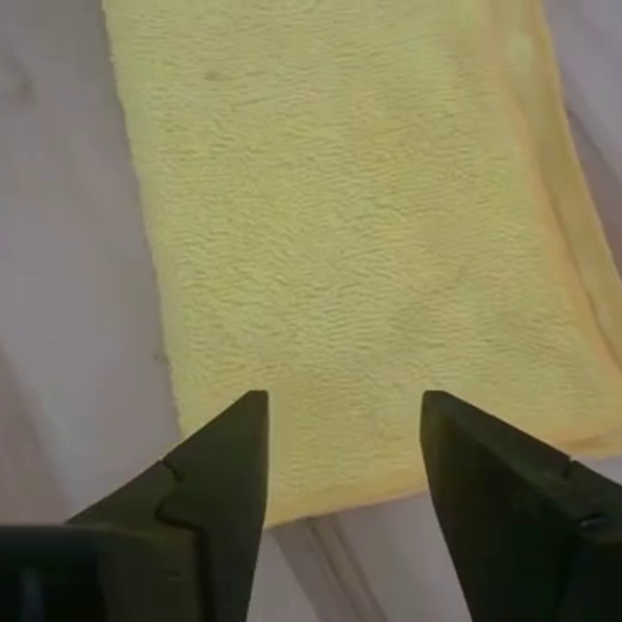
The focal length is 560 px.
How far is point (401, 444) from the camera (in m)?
0.184
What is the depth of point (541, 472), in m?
0.070
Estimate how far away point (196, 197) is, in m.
0.193
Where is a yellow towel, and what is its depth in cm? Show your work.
Pixel: (384, 265)
Opposite edges: (157, 268), (582, 179)
Span in pixels = sqrt((582 - 157)^2 + (268 - 179)^2) = 434 px
Real span: about 15.3 cm
Distance from the camera = focal length * real span / span in pixels = 560 * 15.3 / 434 = 19.7 cm
